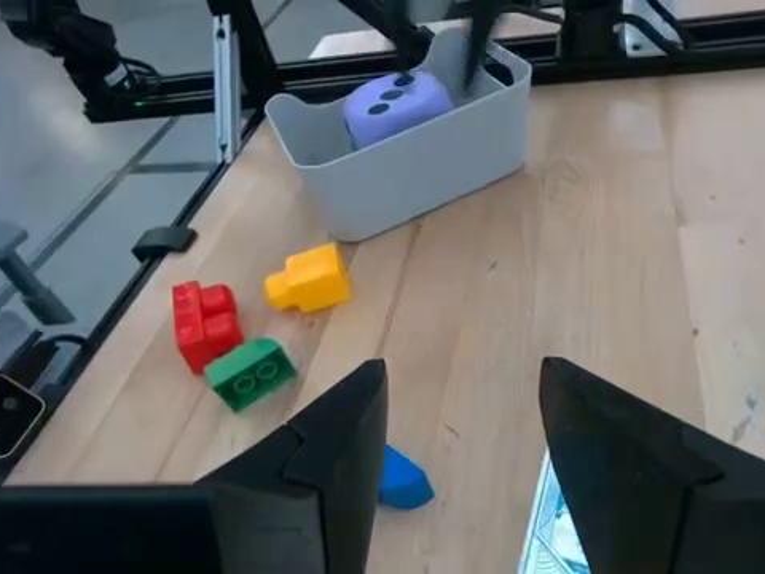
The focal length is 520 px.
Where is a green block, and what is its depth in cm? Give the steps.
Location: (247, 373)
Edge pixels: (217, 391), (282, 350)
Size in pixels = √((282 - 217)² + (391 - 350)²) = 77 px
Actual size ≈ 4.6 cm
Depth = focal length × actual size / size in pixels = 520 × 4.6 / 77 = 31.1 cm
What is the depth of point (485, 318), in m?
0.34
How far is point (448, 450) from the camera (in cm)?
28.6
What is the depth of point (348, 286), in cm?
37.5
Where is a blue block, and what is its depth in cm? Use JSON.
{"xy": [407, 493], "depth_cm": 25.2}
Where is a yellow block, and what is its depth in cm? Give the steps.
Location: (308, 287)
Edge pixels: (266, 295), (345, 269)
Size in pixels = √((345 - 266)² + (295 - 269)²) = 83 px
Actual size ≈ 6.1 cm
Depth = focal length × actual size / size in pixels = 520 × 6.1 / 83 = 38.2 cm
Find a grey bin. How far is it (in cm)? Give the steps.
Location: (380, 184)
Edge pixels: (301, 174), (530, 83)
Size in pixels = √((530 - 301)² + (174 - 83)²) = 246 px
Actual size ≈ 17.8 cm
Depth = focal length × actual size / size in pixels = 520 × 17.8 / 246 = 37.6 cm
